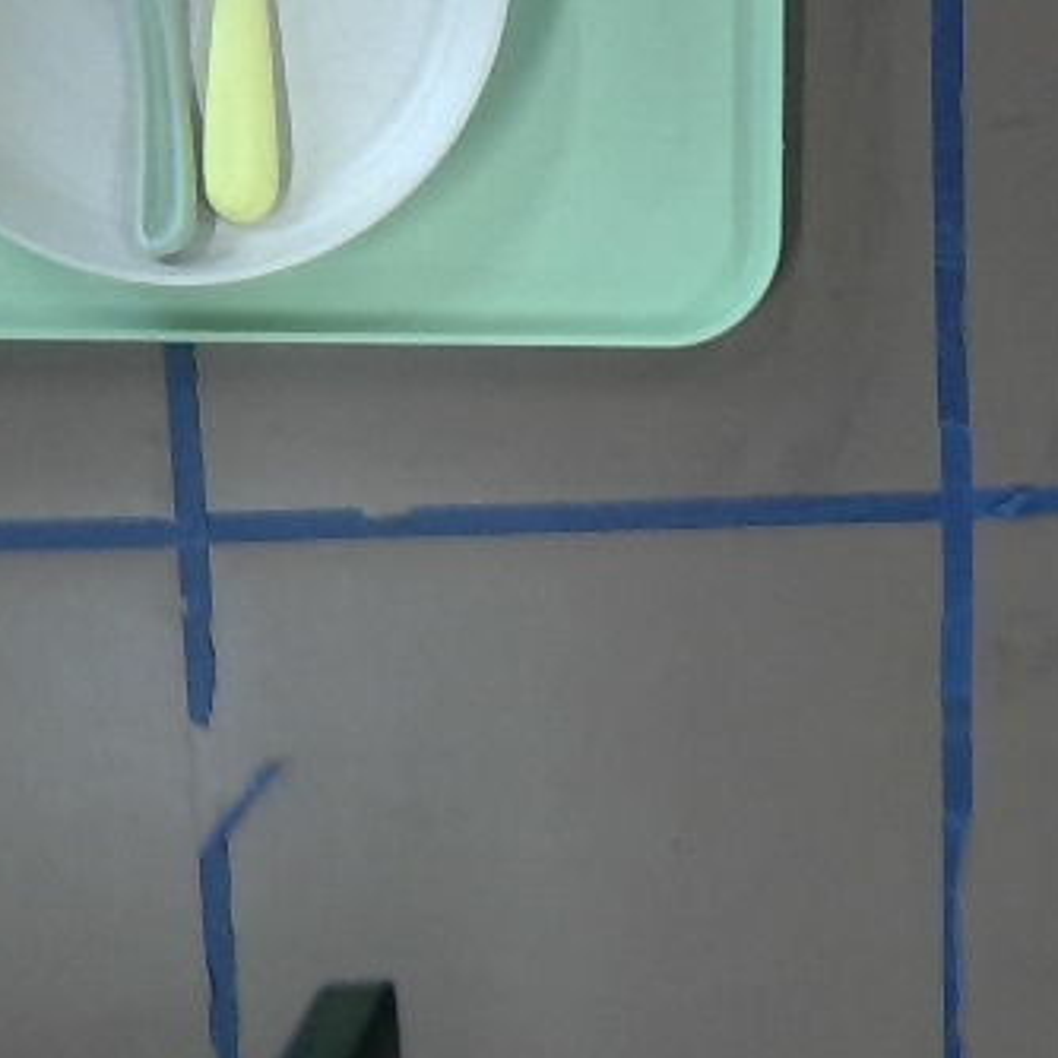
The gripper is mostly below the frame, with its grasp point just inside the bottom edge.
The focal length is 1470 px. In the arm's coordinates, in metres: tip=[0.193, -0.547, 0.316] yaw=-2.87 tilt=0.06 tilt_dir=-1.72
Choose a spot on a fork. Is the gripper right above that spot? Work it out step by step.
Fork: pixel (248, 106)
Spot straight below the gripper: (750, 614)
Gap right in the image ~ -0.148 m
Gap up in the image ~ 0.162 m
Image right, in the arm's axes = (cos(yaw), sin(yaw)) = (cos(-2.87), sin(-2.87)) = (-0.963, -0.268)
Image up, in the arm's axes = (-sin(yaw), cos(yaw)) = (0.268, -0.963)
Move = gap right * image right + gap up * image up = -0.148 * (-0.963, -0.268) + 0.162 * (0.268, -0.963) = (0.186, -0.116) m
Goal = tip + move = (0.193, -0.547) + (0.186, -0.116) = (0.379, -0.663) m
Length of the move = sqrt(0.186**2 + (-0.116)**2) = 0.219 m
Lined up (within 0.02 m)? 0.219 >= 0.02, so no
